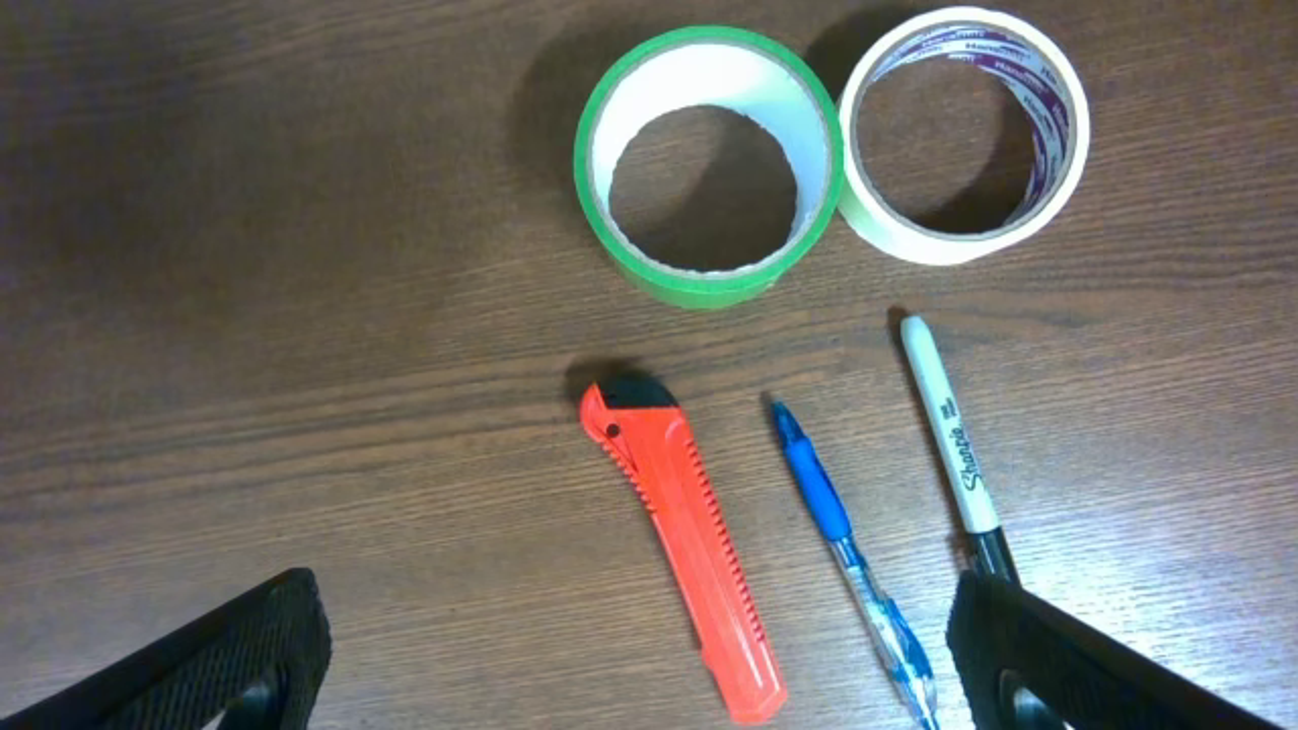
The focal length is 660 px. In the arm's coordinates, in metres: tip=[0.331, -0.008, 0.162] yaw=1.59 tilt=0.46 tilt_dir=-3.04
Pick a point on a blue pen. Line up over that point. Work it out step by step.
Blue pen: at (899, 649)
Going straight down, the gripper lands at: (662, 469)
Error right in the picture ≈ 0.092 m
Error up in the picture ≈ -0.070 m
Picture right, in the arm's axes = (cos(yaw), sin(yaw)) = (cos(1.59), sin(1.59)) = (-0.019, 1.000)
Picture up, in the arm's axes = (-sin(yaw), cos(yaw)) = (-1.000, -0.019)
Move = error right · picture right + error up · picture up = 0.092 · (-0.019, 1.000) + (-0.070) · (-1.000, -0.019) = (0.068, 0.093) m
New position = tip + move = (0.331, -0.008) + (0.068, 0.093) = (0.399, 0.085) m
Length of the move = √(0.068² + 0.093²) = 0.115 m
Already lined up (within 0.02 m)? 0.115 ≥ 0.02, so no
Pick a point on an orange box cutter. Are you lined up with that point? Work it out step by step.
Orange box cutter: at (633, 416)
Going straight down, the gripper lands at: (662, 469)
Error right in the picture ≈ -0.012 m
Error up in the picture ≈ 0.020 m
Picture right, in the arm's axes = (cos(yaw), sin(yaw)) = (cos(1.59), sin(1.59)) = (-0.019, 1.000)
Picture up, in the arm's axes = (-sin(yaw), cos(yaw)) = (-1.000, -0.019)
Move = error right · picture right + error up · picture up = -0.012 · (-0.019, 1.000) + 0.020 · (-1.000, -0.019) = (-0.020, -0.012) m
New position = tip + move = (0.331, -0.008) + (-0.020, -0.012) = (0.311, -0.020) m
Length of the move = √((-0.020)² + (-0.012)²) = 0.023 m
Lined up (within 0.02 m)? 0.023 ≥ 0.02, so no
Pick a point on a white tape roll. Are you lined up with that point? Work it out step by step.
White tape roll: at (976, 37)
Going straight down, the gripper lands at: (662, 469)
Error right in the picture ≈ 0.118 m
Error up in the picture ≈ 0.164 m
Picture right, in the arm's axes = (cos(yaw), sin(yaw)) = (cos(1.59), sin(1.59)) = (-0.019, 1.000)
Picture up, in the arm's axes = (-sin(yaw), cos(yaw)) = (-1.000, -0.019)
Move = error right · picture right + error up · picture up = 0.118 · (-0.019, 1.000) + 0.164 · (-1.000, -0.019) = (-0.166, 0.115) m
New position = tip + move = (0.331, -0.008) + (-0.166, 0.115) = (0.165, 0.107) m
Length of the move = √((-0.166)² + 0.115²) = 0.202 m
Lined up (within 0.02 m)? 0.202 ≥ 0.02, so no
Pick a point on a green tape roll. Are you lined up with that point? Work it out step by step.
Green tape roll: at (710, 63)
Going straight down, the gripper lands at: (662, 469)
Error right in the picture ≈ 0.017 m
Error up in the picture ≈ 0.146 m
Picture right, in the arm's axes = (cos(yaw), sin(yaw)) = (cos(1.59), sin(1.59)) = (-0.019, 1.000)
Picture up, in the arm's axes = (-sin(yaw), cos(yaw)) = (-1.000, -0.019)
Move = error right · picture right + error up · picture up = 0.017 · (-0.019, 1.000) + 0.146 · (-1.000, -0.019) = (-0.146, 0.014) m
New position = tip + move = (0.331, -0.008) + (-0.146, 0.014) = (0.185, 0.006) m
Length of the move = √((-0.146)² + 0.014²) = 0.147 m
Lined up (within 0.02 m)? 0.147 ≥ 0.02, so no
